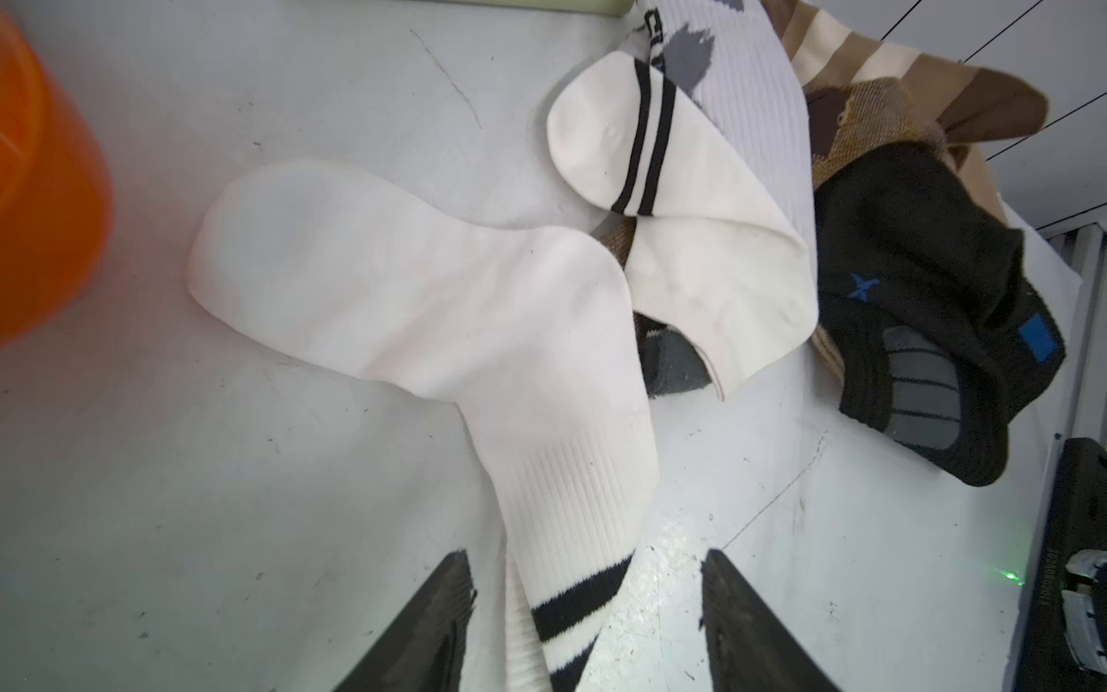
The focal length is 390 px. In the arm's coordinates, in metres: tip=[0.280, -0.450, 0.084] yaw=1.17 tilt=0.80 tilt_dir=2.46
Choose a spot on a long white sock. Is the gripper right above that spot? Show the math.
Long white sock: pixel (419, 300)
Spot straight below the gripper: (534, 534)
Offset right in the image ≈ -0.049 m
Offset up in the image ≈ 0.085 m
Image right, in the arm's axes = (cos(yaw), sin(yaw)) = (cos(1.17), sin(1.17)) = (0.390, 0.921)
Image up, in the arm's axes = (-sin(yaw), cos(yaw)) = (-0.921, 0.390)
Move = offset right × image right + offset up × image up = -0.049 × (0.390, 0.921) + 0.085 × (-0.921, 0.390) = (-0.097, -0.012) m
Target = tip + move = (0.280, -0.450) + (-0.097, -0.012) = (0.183, -0.462) m
Distance to move = √((-0.097)² + (-0.012)²) = 0.098 m
Lined up (within 0.02 m)? 0.098 ≥ 0.02, so no
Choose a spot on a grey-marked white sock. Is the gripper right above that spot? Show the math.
Grey-marked white sock: pixel (742, 59)
Spot straight below the gripper: (534, 534)
Offset right in the image ≈ 0.095 m
Offset up in the image ≈ 0.207 m
Image right, in the arm's axes = (cos(yaw), sin(yaw)) = (cos(1.17), sin(1.17)) = (0.390, 0.921)
Image up, in the arm's axes = (-sin(yaw), cos(yaw)) = (-0.921, 0.390)
Move = offset right × image right + offset up × image up = 0.095 × (0.390, 0.921) + 0.207 × (-0.921, 0.390) = (-0.154, 0.168) m
Target = tip + move = (0.280, -0.450) + (-0.154, 0.168) = (0.126, -0.282) m
Distance to move = √((-0.154)² + 0.168²) = 0.228 m
Lined up (within 0.02 m)? 0.228 ≥ 0.02, so no
